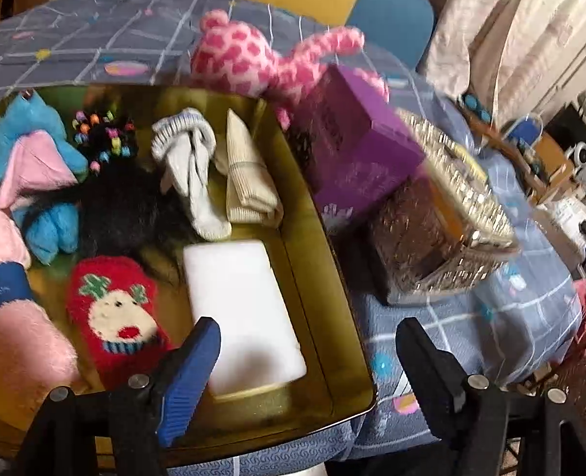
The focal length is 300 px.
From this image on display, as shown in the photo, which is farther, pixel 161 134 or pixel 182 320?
pixel 161 134

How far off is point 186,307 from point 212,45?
252 mm

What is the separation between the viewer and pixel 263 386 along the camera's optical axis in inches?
5.84

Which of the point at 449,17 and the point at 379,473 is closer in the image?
the point at 379,473

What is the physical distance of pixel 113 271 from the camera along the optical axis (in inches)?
5.22

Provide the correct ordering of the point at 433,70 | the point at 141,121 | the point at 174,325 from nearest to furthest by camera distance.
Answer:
the point at 174,325 < the point at 141,121 < the point at 433,70

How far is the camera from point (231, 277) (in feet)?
0.595

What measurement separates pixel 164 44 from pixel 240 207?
14.86 inches

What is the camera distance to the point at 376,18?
0.853 metres

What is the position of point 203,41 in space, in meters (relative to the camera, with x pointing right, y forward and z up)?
(-0.098, 0.258, 0.208)

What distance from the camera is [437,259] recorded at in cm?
19.3

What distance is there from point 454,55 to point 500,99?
1.887ft

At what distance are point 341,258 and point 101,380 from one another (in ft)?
0.668

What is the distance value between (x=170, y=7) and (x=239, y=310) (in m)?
0.725

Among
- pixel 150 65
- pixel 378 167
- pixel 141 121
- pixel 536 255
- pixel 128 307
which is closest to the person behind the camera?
pixel 128 307

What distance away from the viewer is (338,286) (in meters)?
0.170

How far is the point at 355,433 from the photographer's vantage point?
184 millimetres

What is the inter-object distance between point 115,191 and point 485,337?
0.377 meters

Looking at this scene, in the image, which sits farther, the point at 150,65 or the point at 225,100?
the point at 150,65

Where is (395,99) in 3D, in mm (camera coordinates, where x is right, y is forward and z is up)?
(256, 668, 352)

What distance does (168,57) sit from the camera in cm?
36.0

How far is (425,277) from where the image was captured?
0.204 metres

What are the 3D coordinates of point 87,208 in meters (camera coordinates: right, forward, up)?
(-0.137, 0.164, 0.019)
